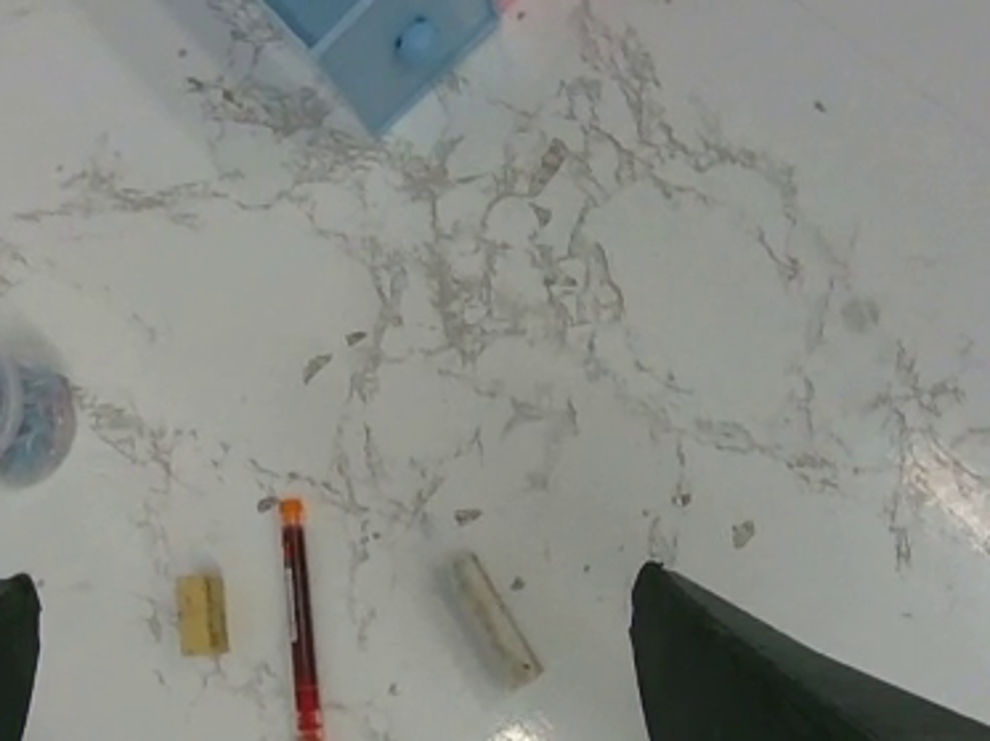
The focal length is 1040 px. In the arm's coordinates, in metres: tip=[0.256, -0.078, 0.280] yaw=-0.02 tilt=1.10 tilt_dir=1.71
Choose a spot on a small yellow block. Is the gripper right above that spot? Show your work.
Small yellow block: pixel (200, 593)
Where the gripper would land: (554, 641)
Error right in the picture ≈ -0.138 m
Error up in the picture ≈ 0.021 m
Picture right, in the arm's axes = (cos(yaw), sin(yaw)) = (cos(-0.02), sin(-0.02)) = (1.000, -0.020)
Picture up, in the arm's axes = (-sin(yaw), cos(yaw)) = (0.020, 1.000)
Move = error right · picture right + error up · picture up = -0.138 · (1.000, -0.020) + 0.021 · (0.020, 1.000) = (-0.138, 0.024) m
Target = tip + move = (0.256, -0.078) + (-0.138, 0.024) = (0.118, -0.054) m
Length of the move = √((-0.138)² + 0.024²) = 0.140 m
Lined up (within 0.02 m)? 0.140 ≥ 0.02, so no
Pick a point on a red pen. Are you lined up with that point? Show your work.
Red pen: pixel (306, 681)
Where the gripper would land: (554, 641)
Error right in the picture ≈ -0.098 m
Error up in the picture ≈ -0.014 m
Picture right, in the arm's axes = (cos(yaw), sin(yaw)) = (cos(-0.02), sin(-0.02)) = (1.000, -0.020)
Picture up, in the arm's axes = (-sin(yaw), cos(yaw)) = (0.020, 1.000)
Move = error right · picture right + error up · picture up = -0.098 · (1.000, -0.020) + (-0.014) · (0.020, 1.000) = (-0.098, -0.012) m
Target = tip + move = (0.256, -0.078) + (-0.098, -0.012) = (0.158, -0.090) m
Length of the move = √((-0.098)² + (-0.012)²) = 0.099 m
Lined up (within 0.02 m)? 0.099 ≥ 0.02, so no
